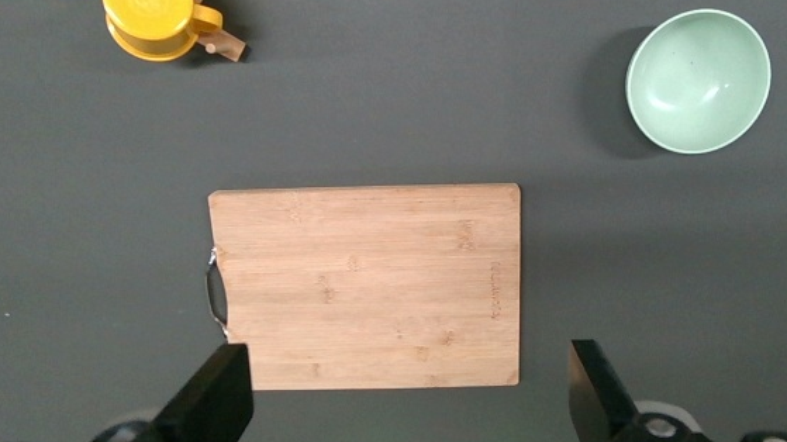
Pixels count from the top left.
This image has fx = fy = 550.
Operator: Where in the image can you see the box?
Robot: I can't tell, because I don't see any box.
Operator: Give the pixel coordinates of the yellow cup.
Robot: (152, 6)
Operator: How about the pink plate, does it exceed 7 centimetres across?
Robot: I can't spot any pink plate.
